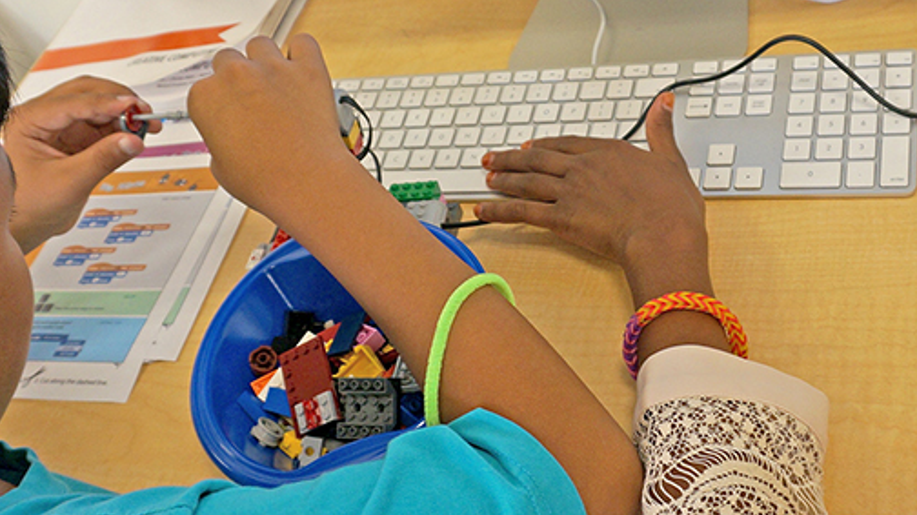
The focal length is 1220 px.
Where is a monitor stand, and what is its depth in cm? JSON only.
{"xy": [639, 13], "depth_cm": 97.2}
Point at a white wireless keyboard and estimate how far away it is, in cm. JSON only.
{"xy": [712, 121], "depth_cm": 84.7}
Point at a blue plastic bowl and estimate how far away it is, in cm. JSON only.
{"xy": [255, 332], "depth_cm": 78.6}
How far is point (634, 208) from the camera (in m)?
0.779
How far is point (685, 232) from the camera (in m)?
0.758
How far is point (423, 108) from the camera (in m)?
0.932
